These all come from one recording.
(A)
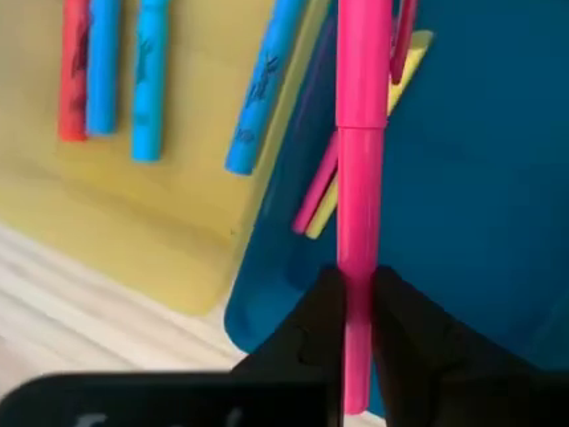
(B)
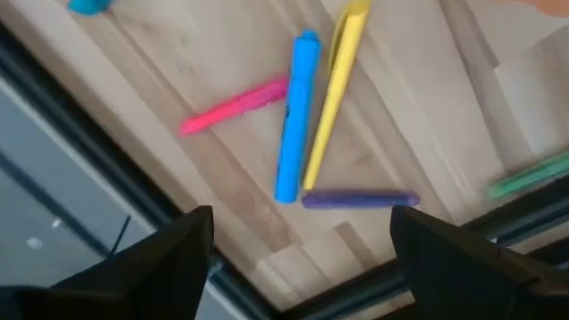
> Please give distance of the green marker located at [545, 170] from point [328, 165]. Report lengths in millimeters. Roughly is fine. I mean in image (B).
Approx. 154 millimetres.
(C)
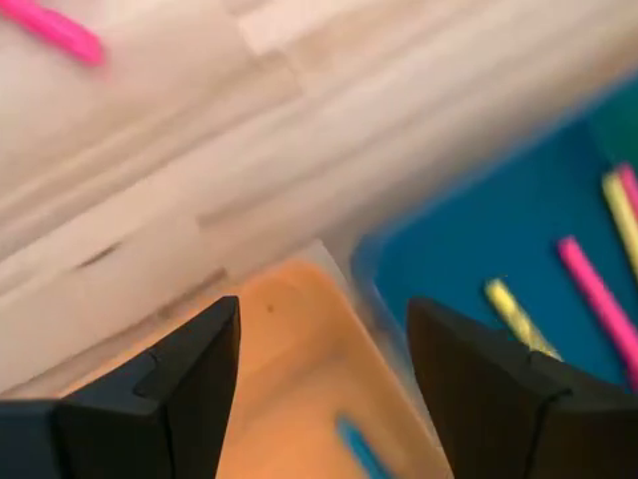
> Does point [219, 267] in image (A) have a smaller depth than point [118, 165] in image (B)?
No.
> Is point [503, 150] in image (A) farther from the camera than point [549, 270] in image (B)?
Yes.
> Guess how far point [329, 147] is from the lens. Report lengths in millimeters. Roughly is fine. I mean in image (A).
Approx. 254 millimetres.
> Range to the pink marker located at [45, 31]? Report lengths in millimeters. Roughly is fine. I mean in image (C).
Approx. 193 millimetres.
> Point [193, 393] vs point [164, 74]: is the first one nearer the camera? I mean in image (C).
Yes.
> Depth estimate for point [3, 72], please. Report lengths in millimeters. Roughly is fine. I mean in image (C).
Approx. 193 millimetres.
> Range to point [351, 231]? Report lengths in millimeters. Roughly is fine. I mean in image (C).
Approx. 232 millimetres.
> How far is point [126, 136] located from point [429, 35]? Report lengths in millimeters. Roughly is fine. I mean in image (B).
Approx. 228 millimetres.
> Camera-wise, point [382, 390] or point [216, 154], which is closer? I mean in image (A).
Point [382, 390].
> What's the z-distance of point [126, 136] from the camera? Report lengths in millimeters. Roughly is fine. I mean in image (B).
Approx. 256 millimetres.
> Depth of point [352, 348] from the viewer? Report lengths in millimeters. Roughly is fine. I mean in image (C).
Approx. 232 millimetres.
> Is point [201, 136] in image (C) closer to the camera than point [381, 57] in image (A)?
No.
